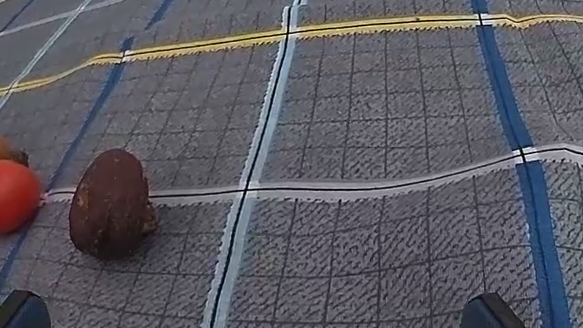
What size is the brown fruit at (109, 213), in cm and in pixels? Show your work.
Physical size ≈ 4.0 cm
Edges: (96, 156), (120, 257)
Apparent size = √((120 − 96)² + (257 − 156)²) = 104 px
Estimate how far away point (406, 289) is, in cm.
14.1
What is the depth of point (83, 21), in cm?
37.2
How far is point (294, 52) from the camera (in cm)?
25.2
